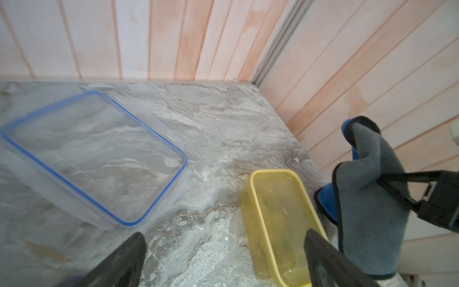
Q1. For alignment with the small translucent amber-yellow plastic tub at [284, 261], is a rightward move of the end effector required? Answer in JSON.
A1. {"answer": true}

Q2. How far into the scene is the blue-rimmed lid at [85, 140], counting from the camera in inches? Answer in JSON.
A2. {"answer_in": 10.5}

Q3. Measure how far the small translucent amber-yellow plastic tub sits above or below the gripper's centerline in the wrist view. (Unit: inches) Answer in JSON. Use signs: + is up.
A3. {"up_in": -8.7}

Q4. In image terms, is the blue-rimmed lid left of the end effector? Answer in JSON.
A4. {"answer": true}

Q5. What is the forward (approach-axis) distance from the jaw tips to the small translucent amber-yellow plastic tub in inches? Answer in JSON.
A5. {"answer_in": 4.4}

